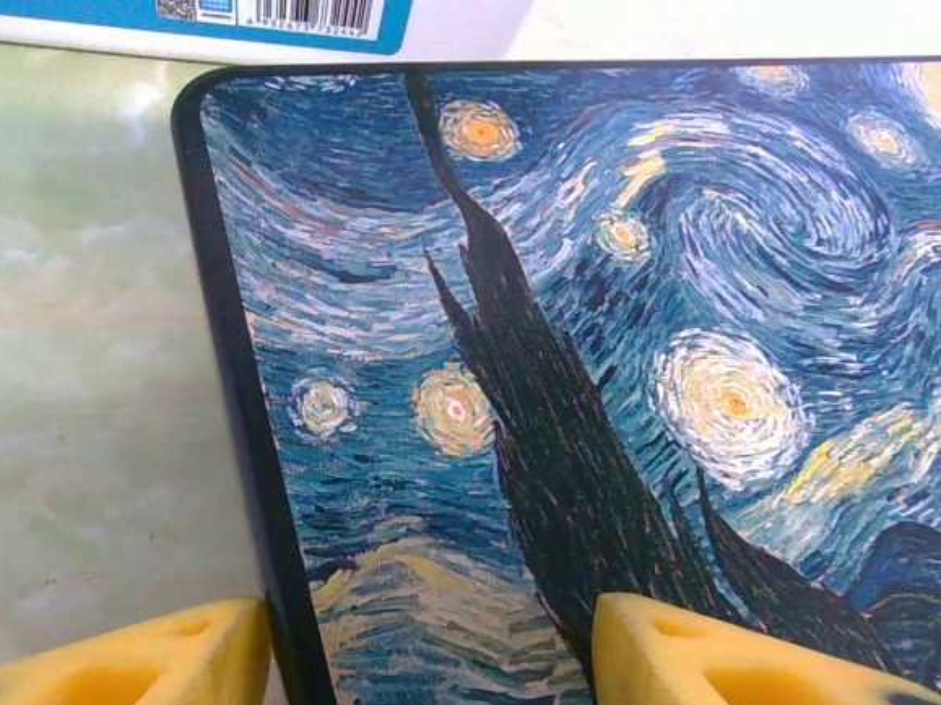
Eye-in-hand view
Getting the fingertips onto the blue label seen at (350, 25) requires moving 2.9 centimetres to the left, 7.6 centimetres up and 18.6 centimetres forward.
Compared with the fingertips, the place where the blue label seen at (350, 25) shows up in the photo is higher.
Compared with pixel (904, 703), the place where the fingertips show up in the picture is higher.
